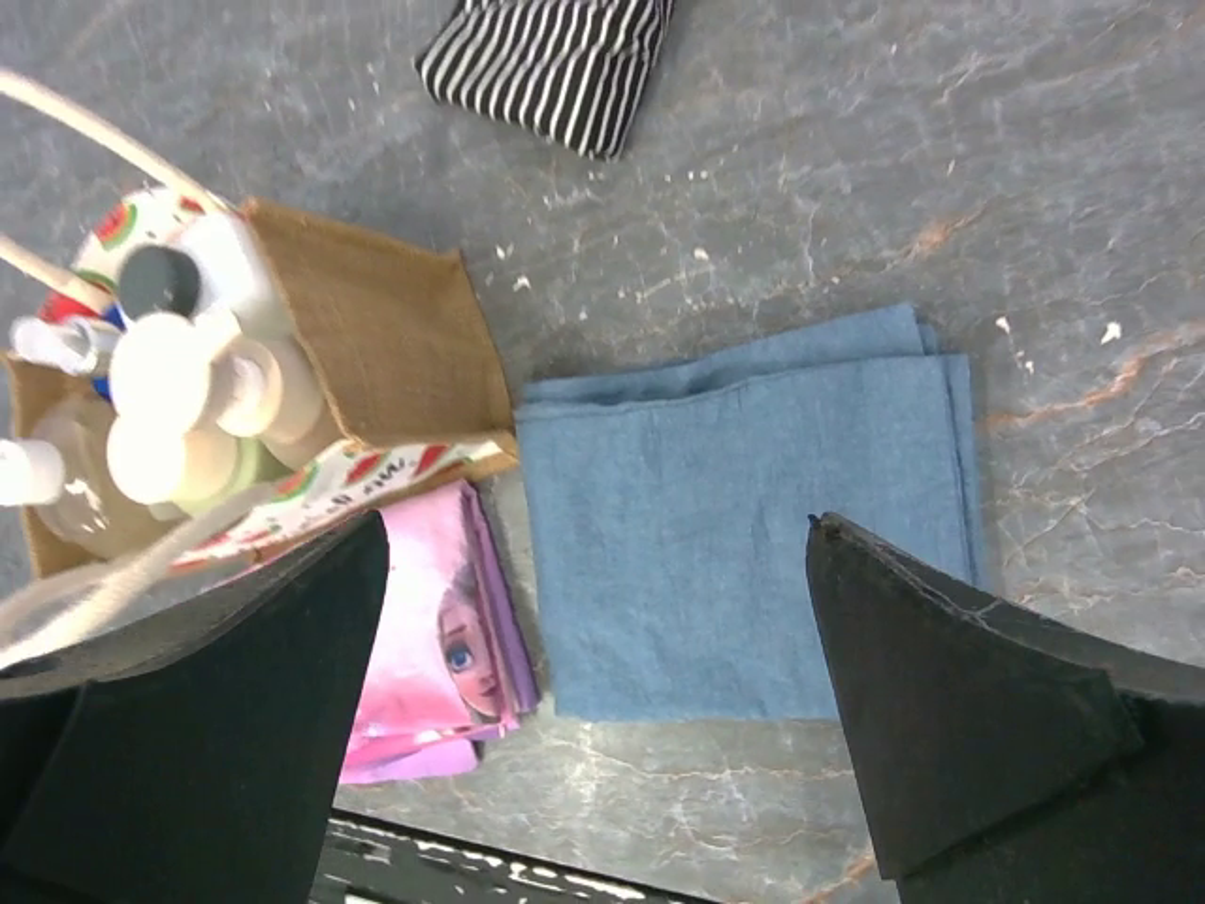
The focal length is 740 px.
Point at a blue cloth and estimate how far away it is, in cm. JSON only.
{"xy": [674, 479], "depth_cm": 39.2}
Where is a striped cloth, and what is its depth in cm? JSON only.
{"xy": [554, 66], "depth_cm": 40.7}
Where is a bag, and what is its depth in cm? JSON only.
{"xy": [390, 330], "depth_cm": 37.1}
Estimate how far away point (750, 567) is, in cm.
38.3
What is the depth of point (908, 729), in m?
0.101
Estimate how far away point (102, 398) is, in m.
0.378
